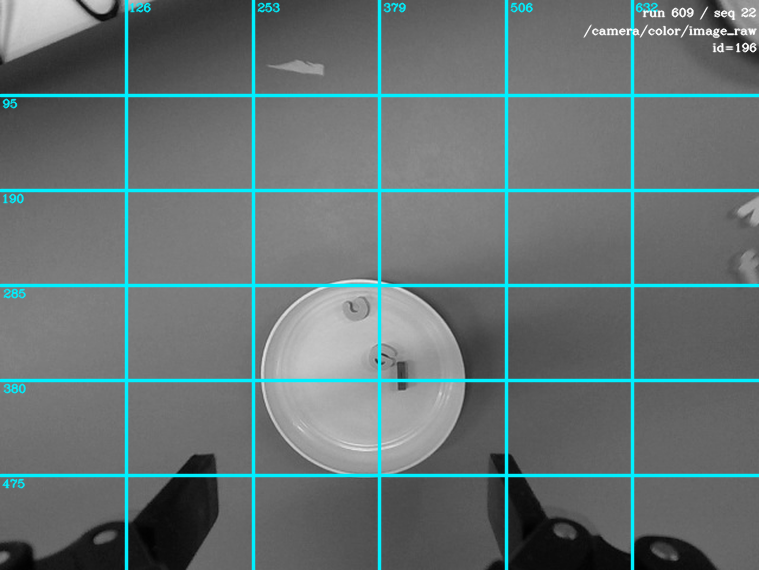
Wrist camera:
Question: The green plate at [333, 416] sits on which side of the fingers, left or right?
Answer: left

